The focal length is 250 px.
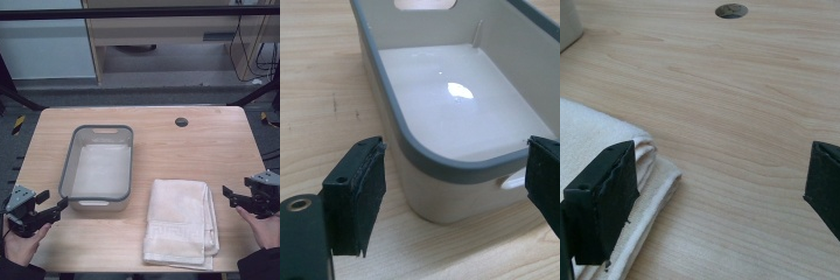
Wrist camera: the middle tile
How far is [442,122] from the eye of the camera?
0.27 m

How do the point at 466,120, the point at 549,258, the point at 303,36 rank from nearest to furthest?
1. the point at 549,258
2. the point at 466,120
3. the point at 303,36

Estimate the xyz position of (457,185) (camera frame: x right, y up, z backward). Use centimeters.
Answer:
(2.1, -2.4, -13.6)

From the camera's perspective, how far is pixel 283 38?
0.34 meters

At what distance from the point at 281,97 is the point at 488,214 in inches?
9.22

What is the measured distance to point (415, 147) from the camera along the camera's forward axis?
0.13 m

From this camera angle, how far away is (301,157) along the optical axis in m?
0.22

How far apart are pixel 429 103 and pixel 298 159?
0.14 meters

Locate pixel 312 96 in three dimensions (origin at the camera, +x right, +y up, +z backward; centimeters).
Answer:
(-11.5, 4.7, -27.4)

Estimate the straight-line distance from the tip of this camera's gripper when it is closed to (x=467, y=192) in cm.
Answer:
4.9

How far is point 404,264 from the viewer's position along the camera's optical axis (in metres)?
0.17

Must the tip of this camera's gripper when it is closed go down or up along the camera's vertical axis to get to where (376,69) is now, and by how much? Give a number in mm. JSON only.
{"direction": "up", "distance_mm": 56}

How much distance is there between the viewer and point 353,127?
251 millimetres

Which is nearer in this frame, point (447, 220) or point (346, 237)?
point (346, 237)

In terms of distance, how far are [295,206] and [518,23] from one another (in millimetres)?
314

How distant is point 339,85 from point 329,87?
0.033 feet

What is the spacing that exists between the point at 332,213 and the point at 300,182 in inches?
6.08

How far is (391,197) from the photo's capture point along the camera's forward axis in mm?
206

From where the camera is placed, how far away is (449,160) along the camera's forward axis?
12.4 cm

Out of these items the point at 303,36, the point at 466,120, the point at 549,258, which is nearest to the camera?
the point at 549,258

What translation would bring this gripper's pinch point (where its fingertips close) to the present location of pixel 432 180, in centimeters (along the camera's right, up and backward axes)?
(-0.7, -1.4, -2.4)

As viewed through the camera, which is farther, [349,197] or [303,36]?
[303,36]

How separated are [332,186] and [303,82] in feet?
0.83

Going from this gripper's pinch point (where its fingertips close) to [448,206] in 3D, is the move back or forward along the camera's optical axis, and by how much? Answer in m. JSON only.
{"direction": "forward", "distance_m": 0.054}

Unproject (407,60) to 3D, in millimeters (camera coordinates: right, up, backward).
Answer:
(-16, 105, -334)

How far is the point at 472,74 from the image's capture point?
330 mm

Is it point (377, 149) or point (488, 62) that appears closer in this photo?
point (377, 149)
